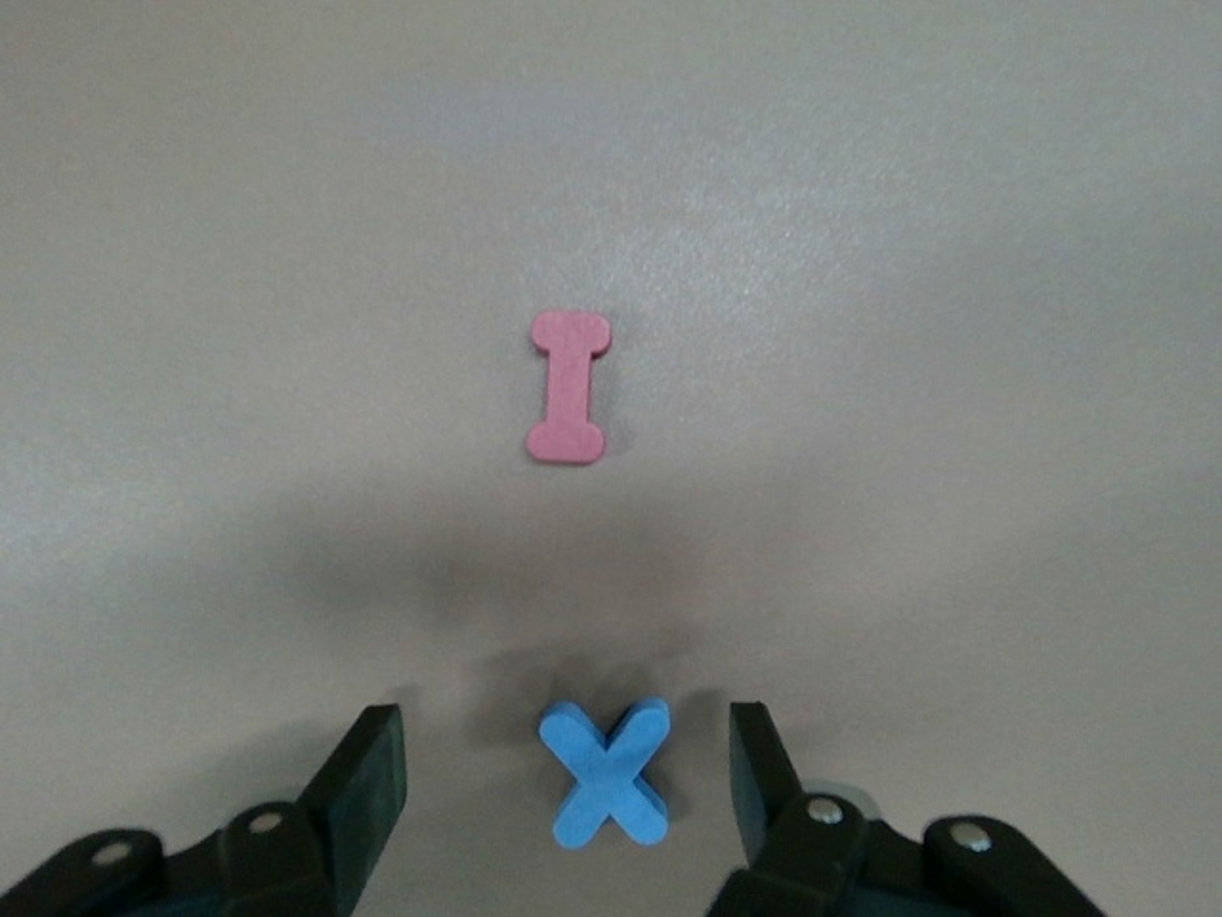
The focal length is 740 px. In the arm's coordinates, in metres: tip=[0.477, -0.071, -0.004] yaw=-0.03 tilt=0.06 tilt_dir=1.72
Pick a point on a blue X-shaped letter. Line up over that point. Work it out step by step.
Blue X-shaped letter: pixel (613, 791)
Spot straight below the gripper: (566, 730)
Offset right in the image ≈ 0.010 m
Offset up in the image ≈ -0.014 m
Image right, in the arm's axes = (cos(yaw), sin(yaw)) = (cos(-0.03), sin(-0.03)) = (1.000, -0.030)
Image up, in the arm's axes = (-sin(yaw), cos(yaw)) = (0.030, 1.000)
Move = offset right × image right + offset up × image up = 0.010 × (1.000, -0.030) + (-0.014) × (0.030, 1.000) = (0.010, -0.014) m
Target = tip + move = (0.477, -0.071) + (0.010, -0.014) = (0.487, -0.085) m
Length of the move = √(0.010² + (-0.014)²) = 0.017 m
Lined up before the move (within 0.02 m)? 0.017 < 0.02, so yes
